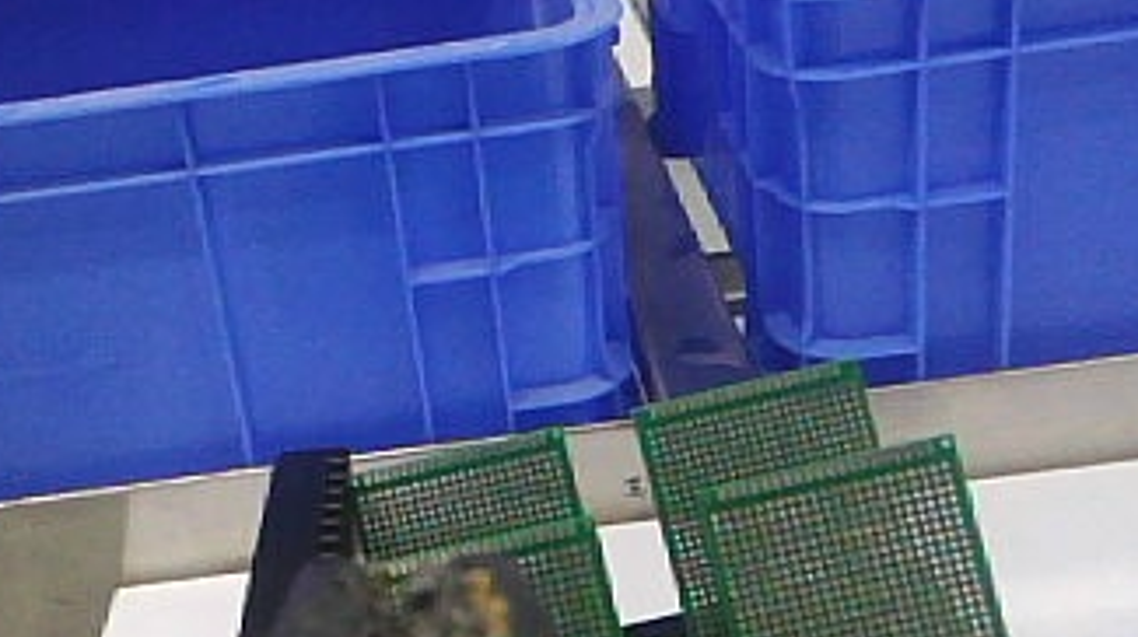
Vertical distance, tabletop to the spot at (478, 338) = 7.1cm
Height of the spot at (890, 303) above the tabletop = 6.2cm
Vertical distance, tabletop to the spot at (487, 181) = 12.8cm
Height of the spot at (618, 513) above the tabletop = 0.0cm
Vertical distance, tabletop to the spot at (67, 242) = 12.7cm
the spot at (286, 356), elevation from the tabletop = 7.4cm
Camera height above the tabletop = 27.4cm
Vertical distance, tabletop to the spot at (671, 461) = 8.3cm
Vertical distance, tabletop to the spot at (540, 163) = 13.2cm
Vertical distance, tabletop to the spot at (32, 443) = 5.3cm
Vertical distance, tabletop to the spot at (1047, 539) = 0.0cm
